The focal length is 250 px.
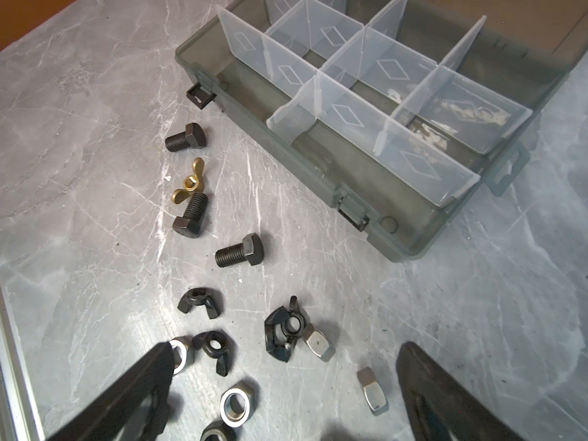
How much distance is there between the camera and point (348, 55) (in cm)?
22.7

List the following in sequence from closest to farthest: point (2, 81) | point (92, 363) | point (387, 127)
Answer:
1. point (387, 127)
2. point (92, 363)
3. point (2, 81)

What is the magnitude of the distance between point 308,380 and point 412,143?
187mm

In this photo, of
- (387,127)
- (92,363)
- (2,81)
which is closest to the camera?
(387,127)

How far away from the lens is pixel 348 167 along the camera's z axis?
0.244 m

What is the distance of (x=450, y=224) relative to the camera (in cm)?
21.8

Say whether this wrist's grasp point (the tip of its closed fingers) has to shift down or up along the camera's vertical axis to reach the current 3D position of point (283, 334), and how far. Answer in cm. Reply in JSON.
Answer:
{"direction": "down", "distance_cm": 4.1}

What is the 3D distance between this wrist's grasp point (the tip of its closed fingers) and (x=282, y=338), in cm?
11.9

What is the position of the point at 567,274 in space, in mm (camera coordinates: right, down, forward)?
(209, 39, 199)

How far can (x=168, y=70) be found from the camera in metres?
0.316

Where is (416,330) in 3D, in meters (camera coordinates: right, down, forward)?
(0.094, 0.079, 0.198)

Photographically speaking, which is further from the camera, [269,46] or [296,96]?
[269,46]

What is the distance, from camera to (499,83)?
0.238 m

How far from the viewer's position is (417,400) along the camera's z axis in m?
0.086

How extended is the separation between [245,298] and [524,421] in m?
0.212

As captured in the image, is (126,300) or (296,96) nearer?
(296,96)

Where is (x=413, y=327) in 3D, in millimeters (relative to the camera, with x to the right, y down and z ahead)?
(92, 78, 199)

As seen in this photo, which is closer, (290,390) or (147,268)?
(290,390)

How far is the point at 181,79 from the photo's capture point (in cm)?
30.7

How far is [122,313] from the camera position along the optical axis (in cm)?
22.7

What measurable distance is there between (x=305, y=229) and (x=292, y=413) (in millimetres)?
136

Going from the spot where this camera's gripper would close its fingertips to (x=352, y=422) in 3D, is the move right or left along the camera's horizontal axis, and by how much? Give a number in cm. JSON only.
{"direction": "right", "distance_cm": 4.7}

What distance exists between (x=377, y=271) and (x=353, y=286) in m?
0.023

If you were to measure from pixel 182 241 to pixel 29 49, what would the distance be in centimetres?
42.9

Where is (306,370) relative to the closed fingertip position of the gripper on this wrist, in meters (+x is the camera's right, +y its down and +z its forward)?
(0.014, 0.062, 0.102)

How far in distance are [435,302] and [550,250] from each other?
0.099 metres

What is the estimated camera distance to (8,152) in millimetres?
306
